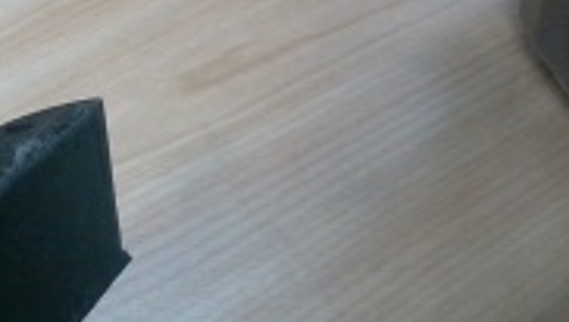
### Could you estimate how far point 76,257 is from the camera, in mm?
89 millimetres

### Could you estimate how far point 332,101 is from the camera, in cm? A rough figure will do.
17 centimetres

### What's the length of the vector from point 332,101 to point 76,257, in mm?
89 millimetres

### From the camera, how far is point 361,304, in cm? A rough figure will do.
14 centimetres

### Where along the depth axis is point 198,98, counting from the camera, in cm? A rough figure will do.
17 centimetres

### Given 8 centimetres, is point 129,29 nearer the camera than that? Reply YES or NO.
NO

